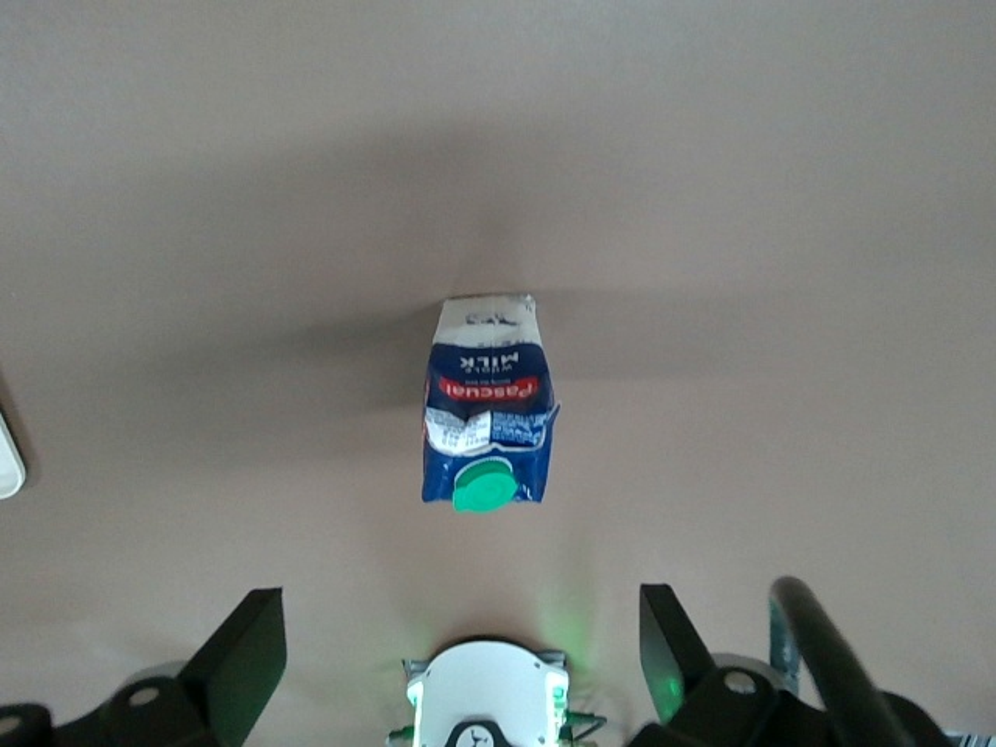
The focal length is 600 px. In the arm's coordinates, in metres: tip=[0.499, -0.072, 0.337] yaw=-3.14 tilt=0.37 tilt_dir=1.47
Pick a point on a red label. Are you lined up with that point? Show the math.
Red label: pixel (520, 389)
Where the gripper would land: (499, 250)
Offset right in the picture: about 0.017 m
Offset up in the picture: about -0.031 m
Picture right, in the arm's axes = (cos(yaw), sin(yaw)) = (cos(-3.14), sin(-3.14)) = (-1.000, -0.002)
Picture up, in the arm's axes = (-sin(yaw), cos(yaw)) = (0.002, -1.000)
Move = offset right * picture right + offset up * picture up = 0.017 * (-1.000, -0.002) + (-0.031) * (0.002, -1.000) = (-0.017, 0.031) m
Goal = tip + move = (0.499, -0.072) + (-0.017, 0.031) = (0.482, -0.041) m
Distance to move = sqrt((-0.017)^2 + 0.031^2) = 0.035 m
Lined up (within 0.02 m)? 0.035 >= 0.02, so no
